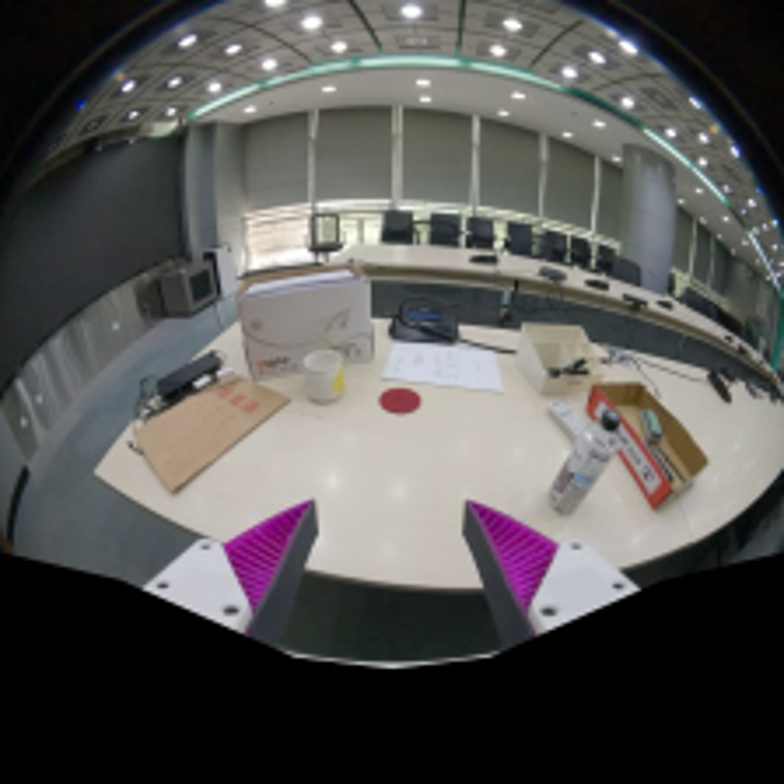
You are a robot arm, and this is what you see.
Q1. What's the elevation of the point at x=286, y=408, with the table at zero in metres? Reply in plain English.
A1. Its height is 0.000 meters.

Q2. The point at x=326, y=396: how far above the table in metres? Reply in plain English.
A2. Its height is 0.022 meters.

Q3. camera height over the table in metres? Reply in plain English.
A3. The camera is at 0.408 meters.

